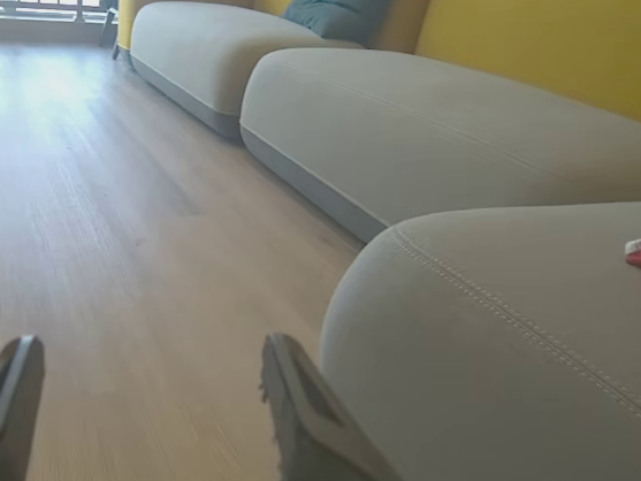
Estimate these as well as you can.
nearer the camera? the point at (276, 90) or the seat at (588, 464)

The seat at (588, 464)

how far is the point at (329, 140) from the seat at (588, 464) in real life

1.08 metres

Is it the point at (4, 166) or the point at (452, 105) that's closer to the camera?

The point at (452, 105)

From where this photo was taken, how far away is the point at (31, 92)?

2.14 metres

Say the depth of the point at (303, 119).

1.54 metres

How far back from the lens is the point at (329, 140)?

1.45 metres

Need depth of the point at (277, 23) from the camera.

2.12 metres

